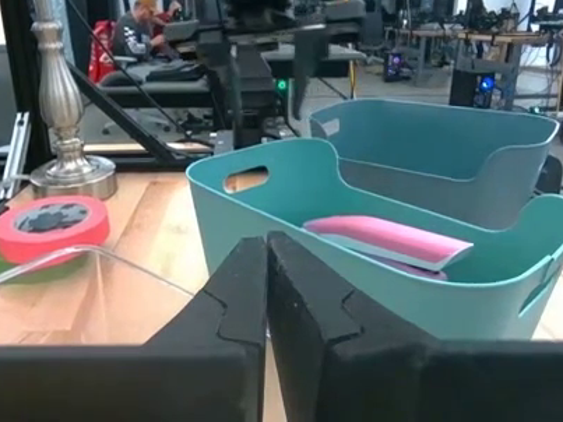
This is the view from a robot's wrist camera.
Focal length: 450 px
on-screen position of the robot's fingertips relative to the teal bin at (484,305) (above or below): Above
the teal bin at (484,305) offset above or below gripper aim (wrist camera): Down: 0.082 metres
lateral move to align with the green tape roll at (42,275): Left: 0.194 metres
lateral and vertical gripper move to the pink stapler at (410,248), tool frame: Right: 0.140 metres and down: 0.129 metres
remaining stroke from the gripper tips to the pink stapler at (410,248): 0.225 metres
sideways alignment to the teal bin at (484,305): Right: 0.117 metres
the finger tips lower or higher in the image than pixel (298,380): Higher
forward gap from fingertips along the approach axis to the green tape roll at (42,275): 0.295 metres
